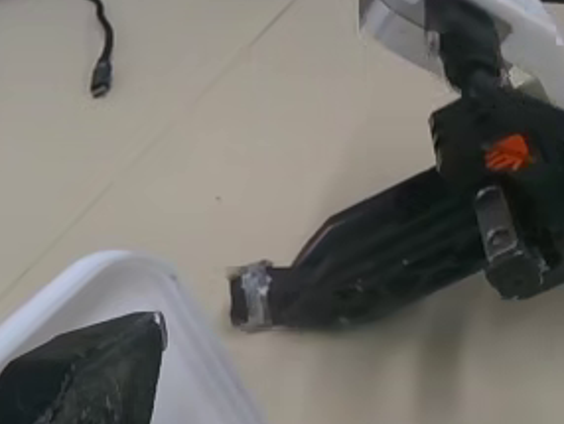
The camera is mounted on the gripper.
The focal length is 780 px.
Question: How far from the camera would you say the point at (442,369) is? No need to be exact.
Answer: 10 inches

Question: How far is the point at (135,89) away from the point at (50,308)? No need to be exact.
Answer: 14 inches

Question: Which is nearer in depth, the point at (135,89) or the point at (495,4)?
Answer: the point at (495,4)

Question: Can you measure the point at (513,97) to the point at (442,369)? No need to be exact.
Answer: 5 inches

Question: What's the distance from my viewpoint to the point at (413,38)? No need to be exact.
Answer: 8 inches

